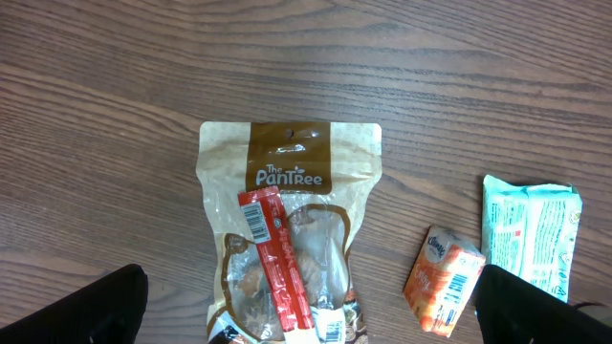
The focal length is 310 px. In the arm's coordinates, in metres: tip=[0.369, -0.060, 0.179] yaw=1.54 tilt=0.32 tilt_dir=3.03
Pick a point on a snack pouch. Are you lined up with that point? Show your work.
Snack pouch: at (286, 163)
Spot straight below the gripper: (300, 187)
Gap right in the picture ≈ -0.013 m
Gap up in the picture ≈ 0.019 m
Picture right, in the arm's axes = (cos(yaw), sin(yaw)) = (cos(1.54), sin(1.54)) = (0.031, 1.000)
Picture up, in the arm's axes = (-sin(yaw), cos(yaw)) = (-1.000, 0.031)
Move = gap right * picture right + gap up * picture up = -0.013 * (0.031, 1.000) + 0.019 * (-1.000, 0.031) = (-0.019, -0.012) m
Goal = tip + move = (0.369, -0.060) + (-0.019, -0.012) = (0.350, -0.072) m
Distance to move = sqrt((-0.019)^2 + (-0.012)^2) = 0.022 m
Lined up (within 0.02 m)? 0.022 >= 0.02, so no
